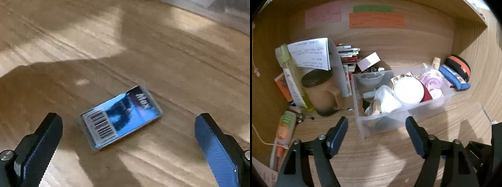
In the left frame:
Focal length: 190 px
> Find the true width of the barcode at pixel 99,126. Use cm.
Approximately 1.5 cm.
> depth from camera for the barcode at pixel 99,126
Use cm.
Approximately 11.7 cm.
